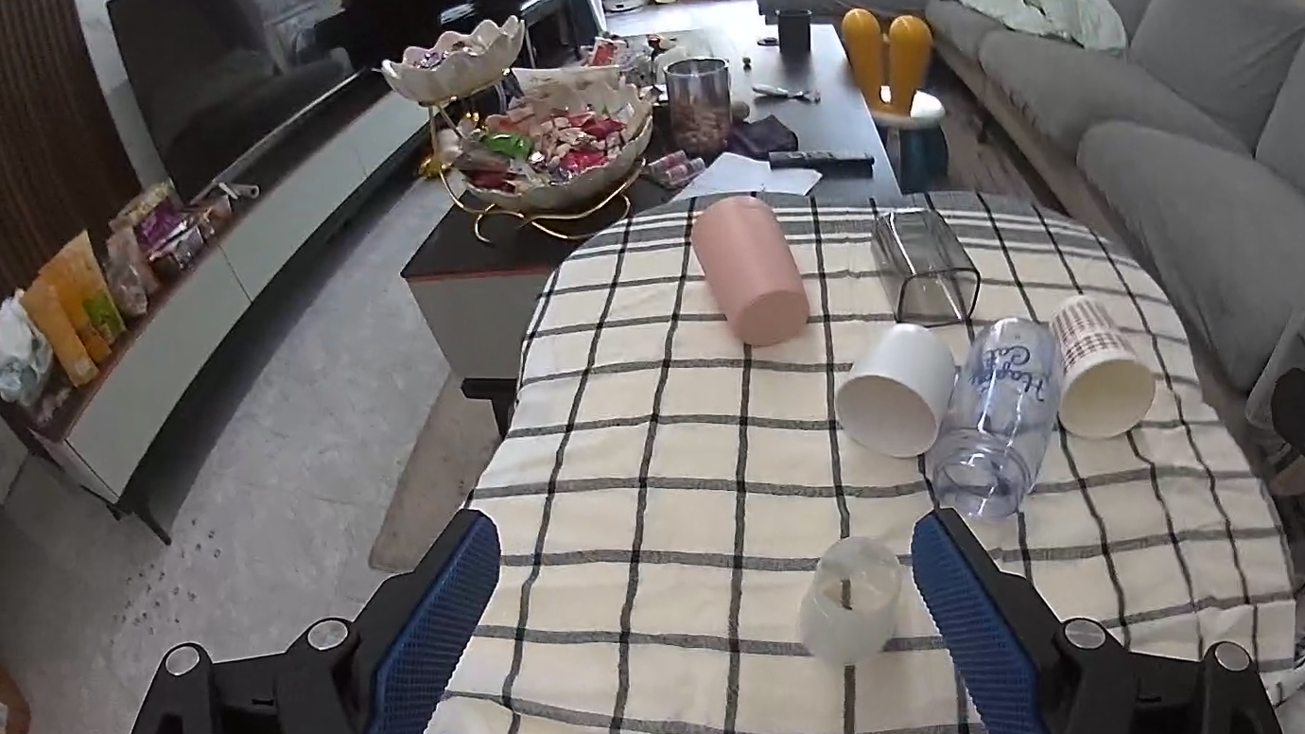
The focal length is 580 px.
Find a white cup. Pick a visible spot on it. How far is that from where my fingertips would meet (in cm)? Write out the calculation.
Where the fingertips would meet: at (704, 511), depth ≈ 13.1 cm
White cup: at (893, 397), depth ≈ 32.5 cm
Ahead = object depth - fingertip depth = 32.5 - 13.1 = 19.4 cm
Right of the fingertips ≈ 10.9 cm
Down from the fingertips ≈ -1.3 cm
Total distance = √(ahead² + right² + down²) = √(19.4² + 10.9² + (-1.3)²) = 22.3 cm
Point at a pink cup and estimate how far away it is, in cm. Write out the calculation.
Position in the image: (751, 270)
Opposite edges: (710, 288), (790, 253)
Size in the image = √((790 - 710)² + (288 - 253)²) = 87 px
True size ≈ 6.5 cm
Depth = focal length × true size / size in the image = 580 × 6.5 / 87 = 43.3 cm
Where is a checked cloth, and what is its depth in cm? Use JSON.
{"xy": [641, 726], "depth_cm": 25.0}
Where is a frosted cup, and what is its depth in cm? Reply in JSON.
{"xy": [861, 633], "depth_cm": 25.5}
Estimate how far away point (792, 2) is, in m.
2.127
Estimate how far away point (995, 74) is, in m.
1.378
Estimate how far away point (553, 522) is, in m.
0.344
